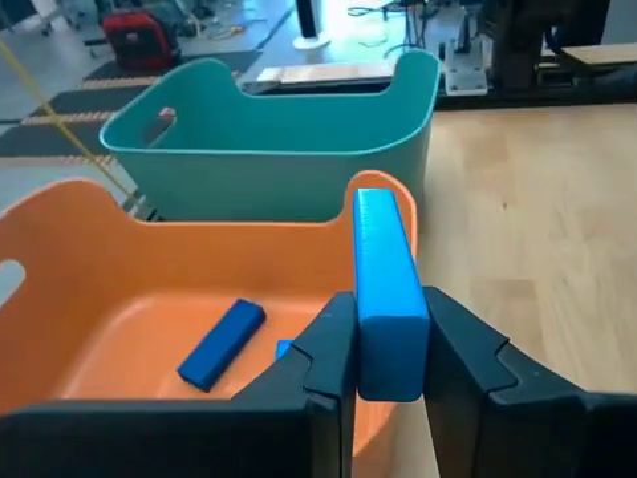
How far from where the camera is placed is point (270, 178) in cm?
31.4

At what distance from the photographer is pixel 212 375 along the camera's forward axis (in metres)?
0.298

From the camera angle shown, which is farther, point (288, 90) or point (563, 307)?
point (288, 90)

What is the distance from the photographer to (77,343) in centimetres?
33.7

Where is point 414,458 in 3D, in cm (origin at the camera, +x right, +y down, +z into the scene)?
(5.6, 12.8, 24.5)

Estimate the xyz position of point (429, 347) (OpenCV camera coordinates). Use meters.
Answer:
(0.022, 0.021, 0.083)

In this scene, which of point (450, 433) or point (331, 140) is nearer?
point (450, 433)

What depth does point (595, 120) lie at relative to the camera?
467mm

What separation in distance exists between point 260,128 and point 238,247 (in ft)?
0.700

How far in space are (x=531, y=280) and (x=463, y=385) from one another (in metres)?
0.296

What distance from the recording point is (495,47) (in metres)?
0.491

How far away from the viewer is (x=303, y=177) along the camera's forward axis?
303 mm

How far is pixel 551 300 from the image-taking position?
0.307 m

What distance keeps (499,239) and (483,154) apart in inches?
5.26

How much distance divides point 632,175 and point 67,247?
49.3cm

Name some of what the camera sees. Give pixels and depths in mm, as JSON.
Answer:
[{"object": "held blue bar", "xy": [386, 287], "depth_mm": 93}]

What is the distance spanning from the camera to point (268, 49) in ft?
10.776

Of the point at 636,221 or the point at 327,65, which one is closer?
the point at 636,221
